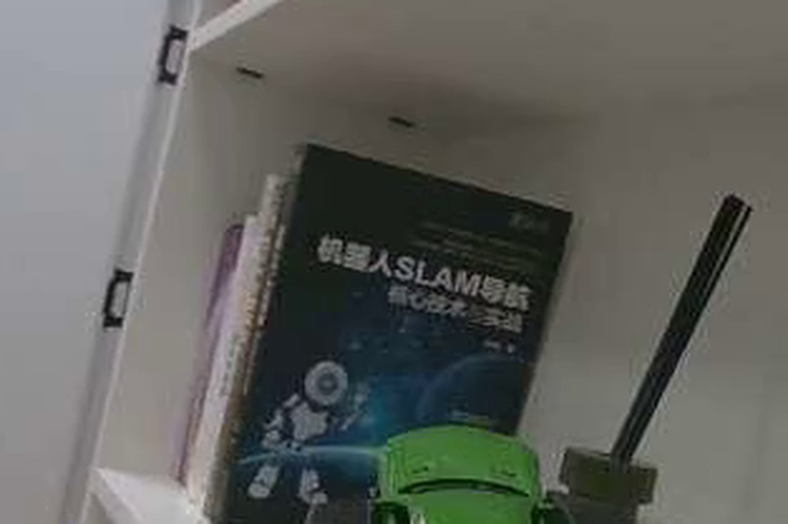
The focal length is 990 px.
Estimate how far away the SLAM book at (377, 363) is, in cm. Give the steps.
Real span ≈ 20.1 cm
Endpoints: (243, 329), (526, 402)
Apparent span = sqrt((526 - 243)^2 + (402 - 329)^2) = 292 px
Distance = focal length * real span / apparent span = 990 * 20.1 / 292 = 68.1 cm
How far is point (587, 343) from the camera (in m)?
0.648
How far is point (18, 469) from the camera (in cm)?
209.3
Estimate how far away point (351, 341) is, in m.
0.660
